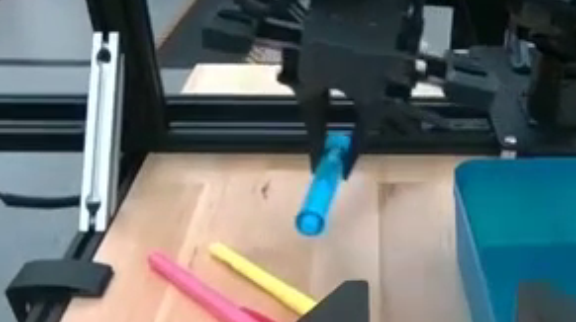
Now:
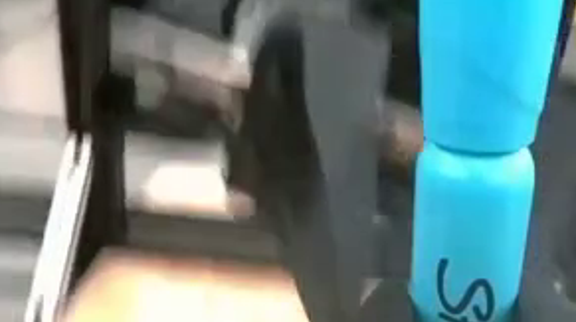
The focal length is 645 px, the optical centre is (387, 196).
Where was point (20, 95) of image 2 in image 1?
[46, 25]
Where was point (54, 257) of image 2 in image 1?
[98, 155]
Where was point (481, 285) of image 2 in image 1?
moved
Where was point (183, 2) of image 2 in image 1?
out of view
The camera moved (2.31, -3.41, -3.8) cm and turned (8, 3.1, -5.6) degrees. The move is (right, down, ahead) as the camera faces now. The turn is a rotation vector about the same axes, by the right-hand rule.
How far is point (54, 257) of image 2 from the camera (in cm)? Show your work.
Match in image 1: (98, 155)
Lens distortion: small
Corrected for the turn = (98, 155) rotated by (-8, -3.1, 5.6) degrees = (57, 215)
Parallax in y = 215 - 257 = -42 px
Pixels from centre = 215 - 196 = 19 px
Depth = (focal length · move down - pixels from centre · move ahead) / parallax = (645 · (-3.41) - 19 · (-3.8)) / (-42) = (-2199.45 - (-72.2)) / (-42) = -2127.25 / (-42) = 50.6 cm
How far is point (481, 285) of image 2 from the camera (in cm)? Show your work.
Match in image 1: it moved, so can't triangulate
Depth ≈ 8.9 cm
